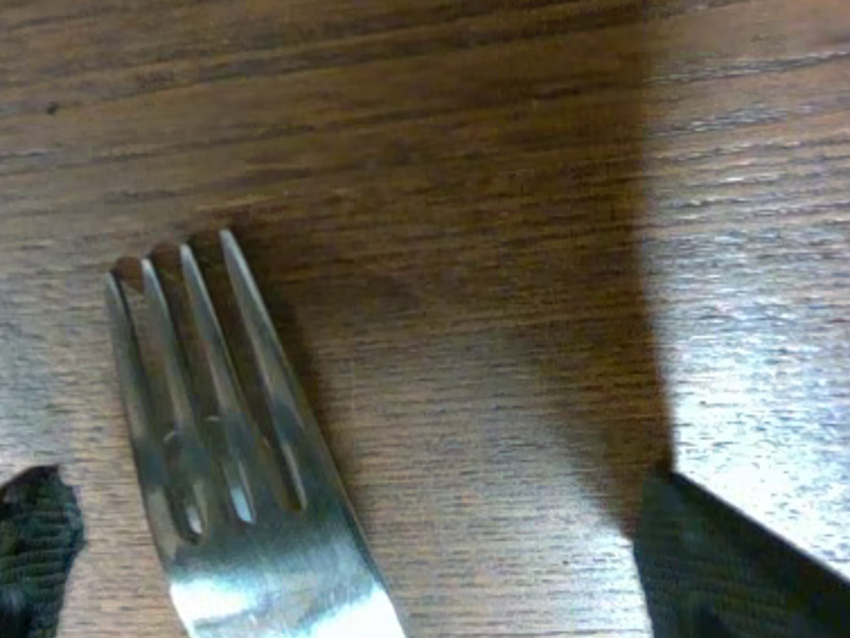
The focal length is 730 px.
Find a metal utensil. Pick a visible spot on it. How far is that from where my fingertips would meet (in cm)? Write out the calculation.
Where the fingertips would meet: at (345, 507), depth ≈ 9.5 cm
Metal utensil: at (276, 582), depth ≈ 9.3 cm
Forward = object depth − fingertip depth = 9.3 − 9.5 = -0.2 cm
Right of the fingertips ≈ -0.9 cm
Down from the fingertips ≈ 0.9 cm
Straight-line distance = √(forward² + right² + down²) = √((-0.2)² + (-0.9)² + 0.9²) = 1.3 cm
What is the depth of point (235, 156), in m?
0.09
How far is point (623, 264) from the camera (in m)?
0.09
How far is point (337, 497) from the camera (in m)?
0.09
